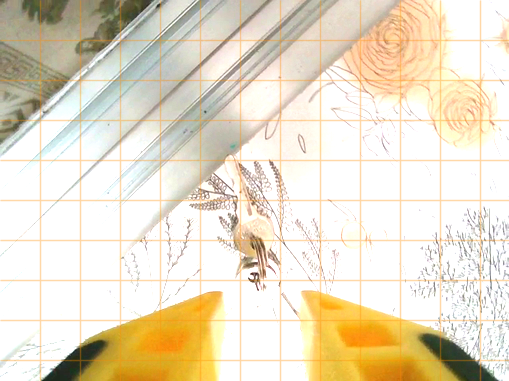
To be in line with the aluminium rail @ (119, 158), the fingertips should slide 5.7 centimeters to the left.
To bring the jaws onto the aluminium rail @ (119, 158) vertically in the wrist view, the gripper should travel 3.0 centimeters up.
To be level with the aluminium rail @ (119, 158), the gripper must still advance 4.7 centimeters.
